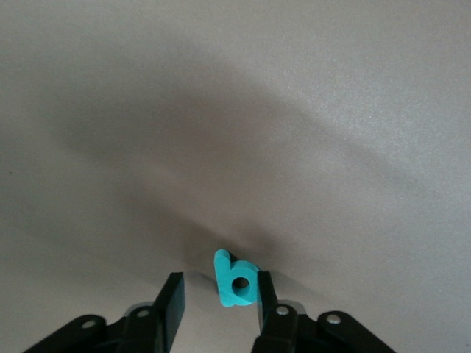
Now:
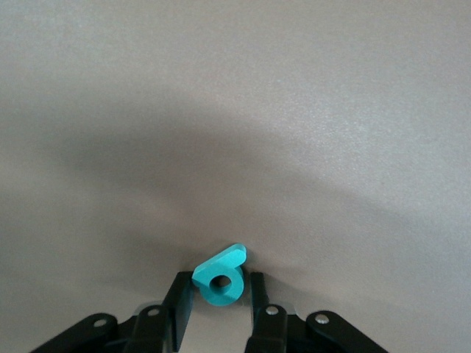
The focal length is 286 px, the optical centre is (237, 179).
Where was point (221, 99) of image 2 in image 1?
[272, 70]
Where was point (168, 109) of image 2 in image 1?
[217, 72]
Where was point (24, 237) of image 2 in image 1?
[52, 179]
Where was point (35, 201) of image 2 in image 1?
[67, 145]
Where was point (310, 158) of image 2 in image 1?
[350, 144]
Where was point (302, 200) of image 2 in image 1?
[334, 185]
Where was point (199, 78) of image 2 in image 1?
[254, 44]
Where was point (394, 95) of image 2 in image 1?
[448, 94]
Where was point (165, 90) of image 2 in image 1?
[217, 51]
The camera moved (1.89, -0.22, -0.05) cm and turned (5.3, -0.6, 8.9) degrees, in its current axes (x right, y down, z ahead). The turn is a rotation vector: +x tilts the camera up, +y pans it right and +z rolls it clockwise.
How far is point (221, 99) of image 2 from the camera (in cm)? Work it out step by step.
Same point in image 1: (272, 70)
Lens distortion: small
Without the rotation = (272, 70) rotated by (-5.3, 0.6, -8.9) degrees = (259, 95)
Parallax in x = 259 − 221 = 38 px
Pixels from centre = 259 − 237 = 22 px
Depth = (focal length × move right − pixels from centre × move ahead) / parallax = (286 × 1.89 − 22 × (-0.05)) / 38 = (540.54 − (-1.1)) / 38 = 541.64 / 38 = 14.3 cm
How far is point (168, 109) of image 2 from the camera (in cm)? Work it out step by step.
Same point in image 1: (217, 72)
Lens distortion: small
Without the rotation = (217, 72) rotated by (-5.3, 0.6, -8.9) degrees = (207, 105)
Parallax in x = 207 − 168 = 39 px
Pixels from centre = 207 − 237 = -30 px
Depth = (focal length × move right − pixels from centre × move ahead) / parallax = (286 × 1.89 − (-30) × (-0.05)) / 39 = (540.54 − 1.5) / 39 = 539.04 / 39 = 13.8 cm
